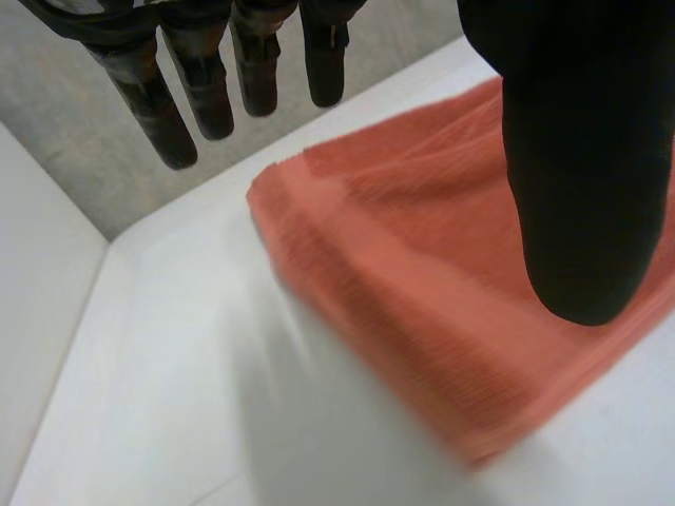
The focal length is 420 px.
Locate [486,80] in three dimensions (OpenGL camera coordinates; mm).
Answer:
(175, 208, -485)

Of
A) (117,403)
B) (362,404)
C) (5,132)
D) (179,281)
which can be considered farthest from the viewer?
(5,132)

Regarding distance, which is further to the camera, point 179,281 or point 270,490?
point 179,281

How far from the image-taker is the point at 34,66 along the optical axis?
0.53 metres

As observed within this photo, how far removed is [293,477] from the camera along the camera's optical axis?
0.584ft

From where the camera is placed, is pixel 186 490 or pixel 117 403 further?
pixel 117 403

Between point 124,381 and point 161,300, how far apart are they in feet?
0.32

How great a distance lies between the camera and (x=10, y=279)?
14.81 inches

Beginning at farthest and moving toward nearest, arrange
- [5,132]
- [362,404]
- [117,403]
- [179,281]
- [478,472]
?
[5,132], [179,281], [117,403], [362,404], [478,472]

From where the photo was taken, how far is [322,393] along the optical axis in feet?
0.69

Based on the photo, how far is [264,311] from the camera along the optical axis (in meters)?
0.29

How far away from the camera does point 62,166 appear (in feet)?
1.93

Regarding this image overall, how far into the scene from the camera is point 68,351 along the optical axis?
0.39 metres

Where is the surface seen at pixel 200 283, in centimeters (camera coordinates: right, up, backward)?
(-12.6, -2.4, -37.8)

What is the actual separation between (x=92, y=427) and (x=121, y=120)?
465mm

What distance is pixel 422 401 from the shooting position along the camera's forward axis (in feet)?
0.59

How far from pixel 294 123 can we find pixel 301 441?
0.57 metres

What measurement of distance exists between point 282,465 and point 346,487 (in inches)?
1.41

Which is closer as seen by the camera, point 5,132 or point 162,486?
point 162,486

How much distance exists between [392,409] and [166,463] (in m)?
0.13

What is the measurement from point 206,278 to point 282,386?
185mm

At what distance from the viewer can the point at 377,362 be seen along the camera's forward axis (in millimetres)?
210

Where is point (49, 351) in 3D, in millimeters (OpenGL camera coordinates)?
(-260, -85, -368)
